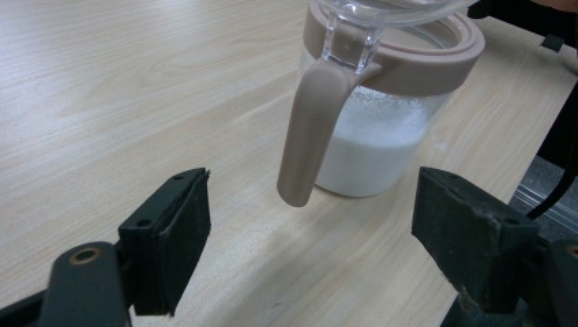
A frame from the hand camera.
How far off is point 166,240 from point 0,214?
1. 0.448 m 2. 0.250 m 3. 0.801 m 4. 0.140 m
4
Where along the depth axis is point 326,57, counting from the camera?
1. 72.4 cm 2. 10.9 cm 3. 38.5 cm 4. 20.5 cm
2
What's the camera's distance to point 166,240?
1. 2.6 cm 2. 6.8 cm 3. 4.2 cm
2
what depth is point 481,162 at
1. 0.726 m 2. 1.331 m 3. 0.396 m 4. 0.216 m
4
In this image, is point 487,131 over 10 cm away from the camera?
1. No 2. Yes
2
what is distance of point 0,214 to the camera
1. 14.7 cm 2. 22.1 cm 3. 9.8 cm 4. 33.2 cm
1
